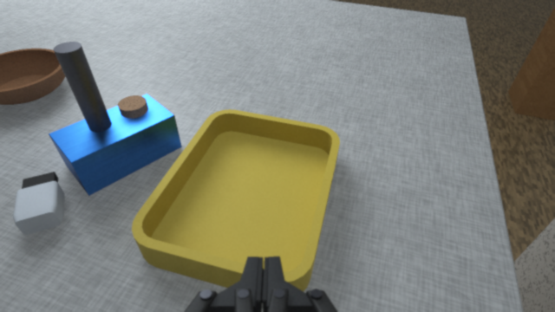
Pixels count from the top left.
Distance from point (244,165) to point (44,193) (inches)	5.6
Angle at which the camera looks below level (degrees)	43
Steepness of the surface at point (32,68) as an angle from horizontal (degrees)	41
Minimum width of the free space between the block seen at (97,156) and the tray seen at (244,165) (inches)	0.8
